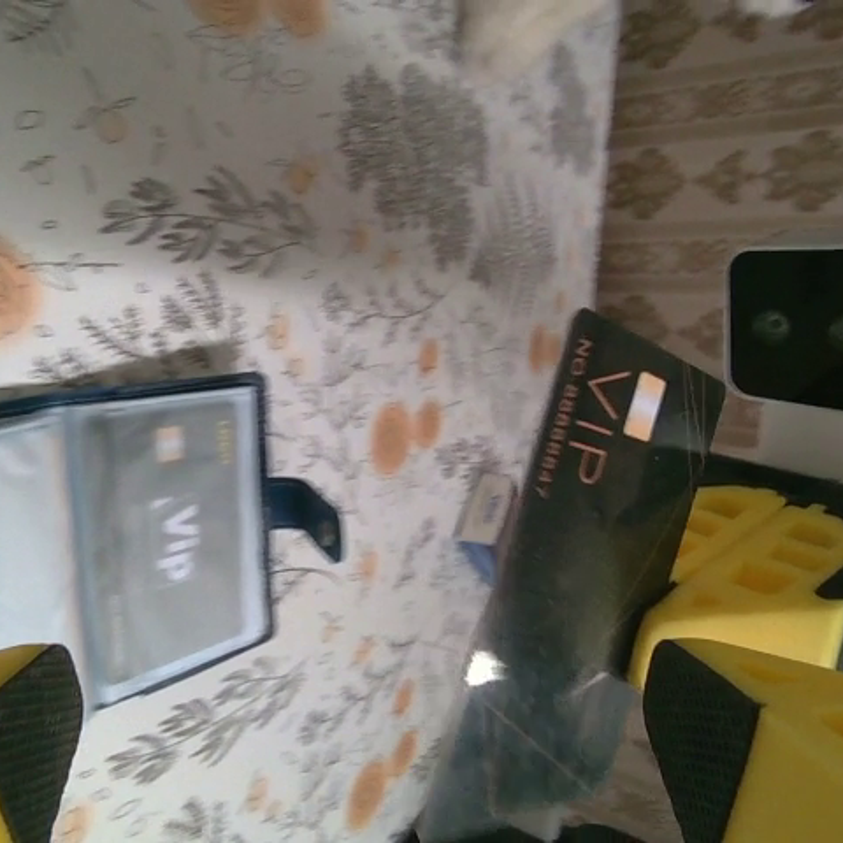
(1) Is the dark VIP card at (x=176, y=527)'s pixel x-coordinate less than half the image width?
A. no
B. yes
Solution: B
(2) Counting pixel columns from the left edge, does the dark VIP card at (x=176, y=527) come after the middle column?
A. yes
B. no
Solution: B
